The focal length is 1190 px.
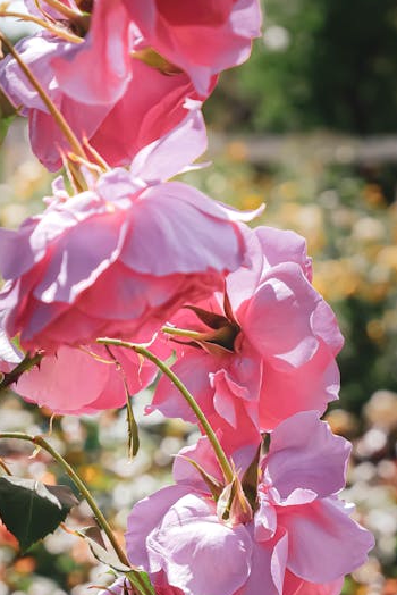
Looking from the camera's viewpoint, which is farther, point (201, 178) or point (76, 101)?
point (201, 178)

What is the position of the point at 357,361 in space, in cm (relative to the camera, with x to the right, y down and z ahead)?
(50, 20, 373)

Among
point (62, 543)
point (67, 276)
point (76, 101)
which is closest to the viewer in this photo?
point (67, 276)

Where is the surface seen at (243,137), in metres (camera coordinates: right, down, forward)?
(0.40, -1.41, 10.54)

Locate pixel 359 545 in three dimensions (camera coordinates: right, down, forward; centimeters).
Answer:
(7, 11, 52)

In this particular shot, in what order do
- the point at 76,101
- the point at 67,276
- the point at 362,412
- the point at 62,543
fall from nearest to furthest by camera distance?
the point at 67,276
the point at 76,101
the point at 62,543
the point at 362,412

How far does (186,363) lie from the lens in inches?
21.7

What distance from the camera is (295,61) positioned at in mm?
13301

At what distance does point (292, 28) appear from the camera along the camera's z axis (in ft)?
44.2

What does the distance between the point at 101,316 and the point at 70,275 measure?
17 millimetres

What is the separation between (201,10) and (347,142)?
25.9ft

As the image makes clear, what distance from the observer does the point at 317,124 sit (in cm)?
1344

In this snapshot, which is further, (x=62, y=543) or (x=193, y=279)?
(x=62, y=543)

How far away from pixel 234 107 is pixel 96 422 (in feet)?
47.6

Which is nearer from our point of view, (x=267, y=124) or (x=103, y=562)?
(x=103, y=562)

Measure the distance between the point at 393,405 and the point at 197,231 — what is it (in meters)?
2.35

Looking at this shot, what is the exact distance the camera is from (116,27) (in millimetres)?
422

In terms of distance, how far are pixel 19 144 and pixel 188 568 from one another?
5.63 m

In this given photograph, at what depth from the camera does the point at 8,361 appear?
52 cm

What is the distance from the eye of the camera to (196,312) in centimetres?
54

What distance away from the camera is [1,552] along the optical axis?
1616mm

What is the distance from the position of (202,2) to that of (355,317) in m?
3.36

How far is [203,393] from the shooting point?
543 millimetres
